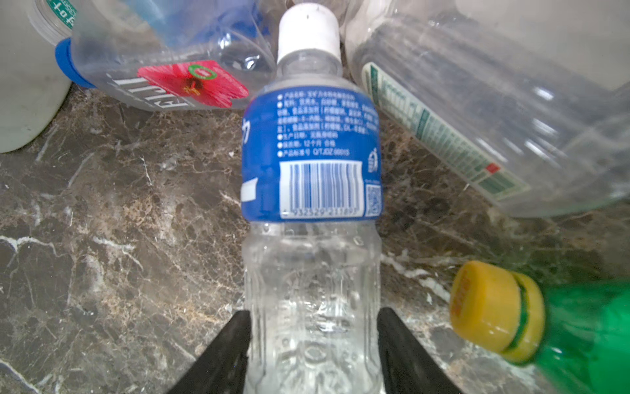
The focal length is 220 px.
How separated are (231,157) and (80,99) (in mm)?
171

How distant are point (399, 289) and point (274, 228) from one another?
0.09 m

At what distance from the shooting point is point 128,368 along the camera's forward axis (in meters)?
0.17

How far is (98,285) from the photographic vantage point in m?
0.18

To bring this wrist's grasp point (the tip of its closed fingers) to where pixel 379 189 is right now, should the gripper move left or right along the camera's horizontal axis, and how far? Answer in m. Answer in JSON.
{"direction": "right", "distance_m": 0.026}

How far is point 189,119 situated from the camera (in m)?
0.17

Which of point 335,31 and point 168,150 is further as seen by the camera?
point 168,150

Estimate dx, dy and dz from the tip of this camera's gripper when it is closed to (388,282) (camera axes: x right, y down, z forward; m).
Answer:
(0.043, -0.003, 0.031)

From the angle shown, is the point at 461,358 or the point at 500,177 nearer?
the point at 500,177

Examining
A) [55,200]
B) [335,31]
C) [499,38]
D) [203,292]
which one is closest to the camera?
[499,38]

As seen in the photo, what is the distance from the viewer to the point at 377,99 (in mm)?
110

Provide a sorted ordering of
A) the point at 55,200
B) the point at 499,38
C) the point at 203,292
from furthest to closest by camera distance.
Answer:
the point at 55,200 → the point at 203,292 → the point at 499,38

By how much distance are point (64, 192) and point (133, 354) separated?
5.84 inches

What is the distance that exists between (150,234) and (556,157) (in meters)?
0.23

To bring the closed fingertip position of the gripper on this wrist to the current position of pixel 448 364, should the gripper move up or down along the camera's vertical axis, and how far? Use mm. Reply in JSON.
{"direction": "down", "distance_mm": 33}

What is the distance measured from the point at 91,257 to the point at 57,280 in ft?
0.15

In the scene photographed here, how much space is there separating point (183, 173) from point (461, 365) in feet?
0.68

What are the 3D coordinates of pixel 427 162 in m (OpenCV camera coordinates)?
(0.063, -0.017, 0.124)

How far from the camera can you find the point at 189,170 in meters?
0.17

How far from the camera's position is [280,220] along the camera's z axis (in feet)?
0.24

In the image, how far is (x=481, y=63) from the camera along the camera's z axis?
0.07 metres

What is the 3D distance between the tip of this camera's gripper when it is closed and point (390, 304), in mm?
54

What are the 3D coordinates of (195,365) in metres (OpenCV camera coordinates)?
(-0.035, 0.047, 0.064)

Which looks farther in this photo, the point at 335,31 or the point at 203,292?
the point at 203,292

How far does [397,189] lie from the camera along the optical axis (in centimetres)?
12.6

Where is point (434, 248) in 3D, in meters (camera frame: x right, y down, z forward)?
(0.066, 0.027, 0.120)

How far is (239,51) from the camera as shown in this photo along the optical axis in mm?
99
